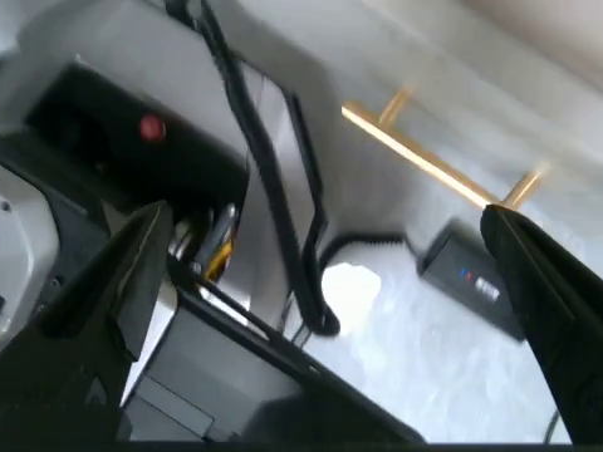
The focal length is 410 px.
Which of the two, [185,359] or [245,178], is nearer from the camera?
[185,359]

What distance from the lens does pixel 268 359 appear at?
28.5 cm

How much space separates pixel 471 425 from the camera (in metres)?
0.81

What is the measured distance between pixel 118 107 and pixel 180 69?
3.93 inches

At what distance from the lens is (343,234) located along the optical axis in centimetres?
73.8

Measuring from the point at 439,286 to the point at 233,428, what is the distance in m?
0.51

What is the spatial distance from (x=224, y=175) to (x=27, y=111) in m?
0.28

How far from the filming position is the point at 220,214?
546mm

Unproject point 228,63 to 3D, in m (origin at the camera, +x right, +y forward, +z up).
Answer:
(-0.090, 0.495, 0.199)

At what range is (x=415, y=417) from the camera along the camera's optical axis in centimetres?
83.7

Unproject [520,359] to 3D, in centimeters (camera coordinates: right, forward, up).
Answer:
(39.3, 72.8, -24.0)

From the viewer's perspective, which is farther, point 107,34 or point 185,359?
point 107,34

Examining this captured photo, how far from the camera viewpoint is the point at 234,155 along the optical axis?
52.5 centimetres

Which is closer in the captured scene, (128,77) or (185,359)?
(185,359)

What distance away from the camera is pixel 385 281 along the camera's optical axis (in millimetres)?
750

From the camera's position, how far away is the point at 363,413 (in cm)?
28.1

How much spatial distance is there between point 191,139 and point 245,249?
15.9 centimetres

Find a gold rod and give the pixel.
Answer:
(429, 163)
